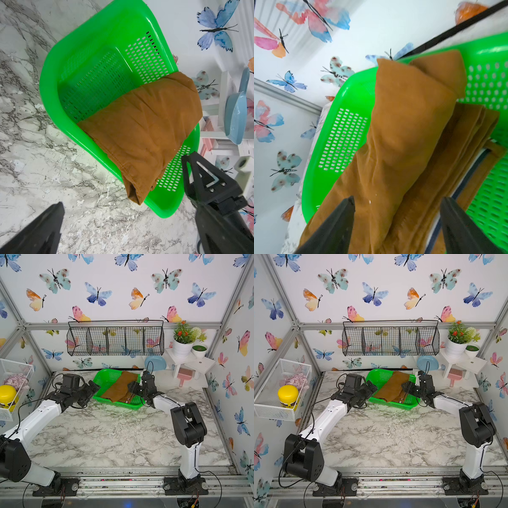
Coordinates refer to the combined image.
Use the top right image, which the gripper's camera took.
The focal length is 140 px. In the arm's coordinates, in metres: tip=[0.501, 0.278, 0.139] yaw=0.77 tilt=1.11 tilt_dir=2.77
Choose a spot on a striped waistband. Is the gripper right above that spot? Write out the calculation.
Striped waistband: pixel (474, 169)
Where the gripper would land: (459, 208)
Error right in the image ≈ 0.033 m
Error up in the image ≈ 0.034 m
Image right, in the arm's axes = (cos(yaw), sin(yaw)) = (cos(0.77), sin(0.77)) = (0.718, 0.696)
Image up, in the arm's axes = (-sin(yaw), cos(yaw)) = (-0.696, 0.718)
Move = error right × image right + error up × image up = 0.033 × (0.718, 0.696) + 0.034 × (-0.696, 0.718) = (0.000, 0.047) m
Goal = tip + move = (0.501, 0.278) + (0.000, 0.047) = (0.501, 0.325) m
Distance to move = √(0.000² + 0.047²) = 0.047 m
Lined up (within 0.02 m)? 0.047 ≥ 0.02, so no
